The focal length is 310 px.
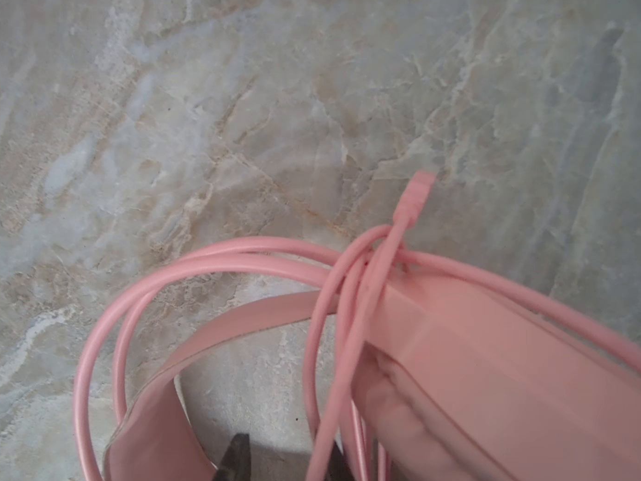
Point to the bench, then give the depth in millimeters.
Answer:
(94, 118), 152 millimeters

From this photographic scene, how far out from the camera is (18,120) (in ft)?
0.494

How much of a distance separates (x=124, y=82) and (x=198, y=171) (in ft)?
0.183

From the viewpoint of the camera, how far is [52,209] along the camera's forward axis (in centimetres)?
15.1

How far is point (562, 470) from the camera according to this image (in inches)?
2.49

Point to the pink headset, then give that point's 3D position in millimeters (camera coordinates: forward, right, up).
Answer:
[501, 359], at (74, 40, -25)

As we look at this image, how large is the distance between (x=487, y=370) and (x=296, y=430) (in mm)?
117

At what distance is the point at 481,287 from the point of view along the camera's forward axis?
89 millimetres

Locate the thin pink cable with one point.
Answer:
[88, 357]

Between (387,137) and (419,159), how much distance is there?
0.018 meters

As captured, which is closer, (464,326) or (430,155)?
(464,326)

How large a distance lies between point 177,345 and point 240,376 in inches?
1.46

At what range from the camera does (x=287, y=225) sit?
0.156 metres

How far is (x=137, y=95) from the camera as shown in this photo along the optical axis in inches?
6.04

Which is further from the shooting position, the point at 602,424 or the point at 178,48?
the point at 178,48

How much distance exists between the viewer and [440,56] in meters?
0.160

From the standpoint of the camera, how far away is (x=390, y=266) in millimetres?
93

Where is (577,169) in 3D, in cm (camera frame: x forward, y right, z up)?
(16.3, 11.5, 2.9)

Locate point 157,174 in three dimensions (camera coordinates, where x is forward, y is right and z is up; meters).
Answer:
(0.154, -0.084, 0.031)

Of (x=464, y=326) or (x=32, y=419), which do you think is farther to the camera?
(x=32, y=419)
